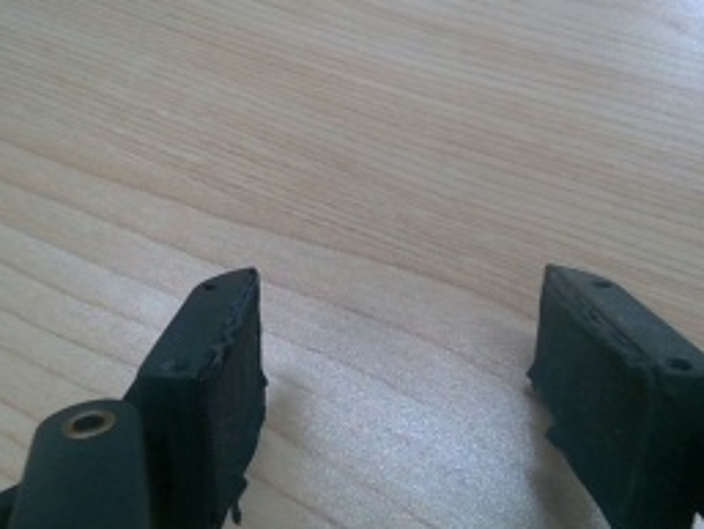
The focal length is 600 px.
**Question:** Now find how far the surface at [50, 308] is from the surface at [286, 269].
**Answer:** 0.052 meters

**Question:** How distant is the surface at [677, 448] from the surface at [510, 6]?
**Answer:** 0.137 meters

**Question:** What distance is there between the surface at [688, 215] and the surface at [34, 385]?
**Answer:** 0.139 meters

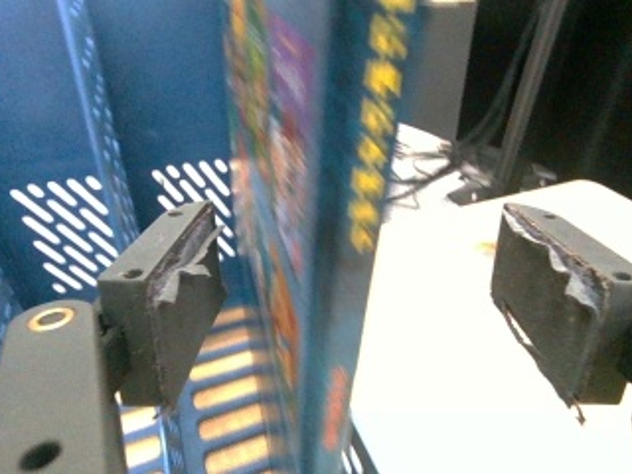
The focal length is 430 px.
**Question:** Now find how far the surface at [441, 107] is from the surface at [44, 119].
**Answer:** 1.705 meters

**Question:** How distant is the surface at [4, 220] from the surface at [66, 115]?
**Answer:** 0.082 meters

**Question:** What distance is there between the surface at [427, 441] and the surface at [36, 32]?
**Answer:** 0.329 meters

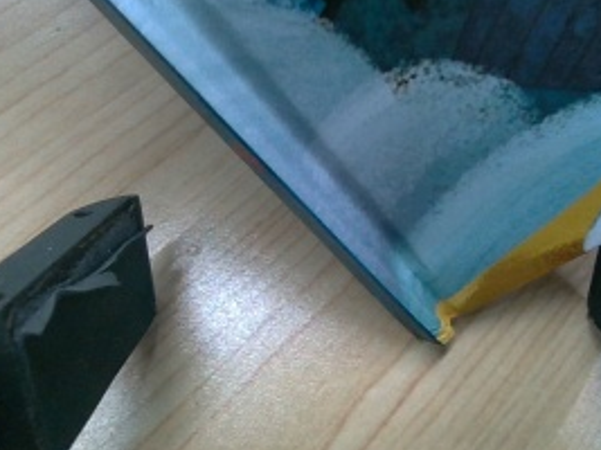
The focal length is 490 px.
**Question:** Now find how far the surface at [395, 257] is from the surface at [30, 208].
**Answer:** 0.078 meters

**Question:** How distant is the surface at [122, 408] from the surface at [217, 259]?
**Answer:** 0.033 meters

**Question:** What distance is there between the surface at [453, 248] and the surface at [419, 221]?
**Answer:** 0.008 meters

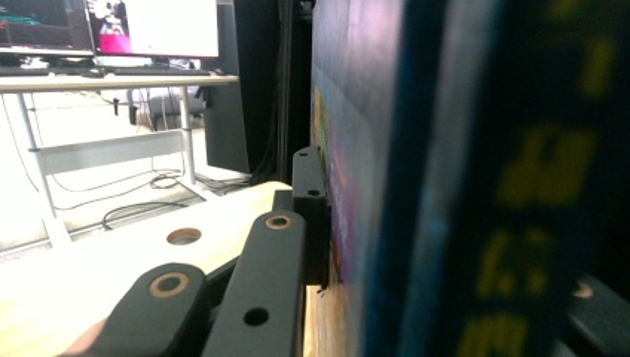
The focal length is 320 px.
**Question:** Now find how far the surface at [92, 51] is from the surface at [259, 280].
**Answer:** 1.914 meters

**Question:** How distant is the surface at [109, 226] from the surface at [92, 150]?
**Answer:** 0.389 meters

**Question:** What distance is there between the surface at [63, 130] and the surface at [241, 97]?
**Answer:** 1.874 meters

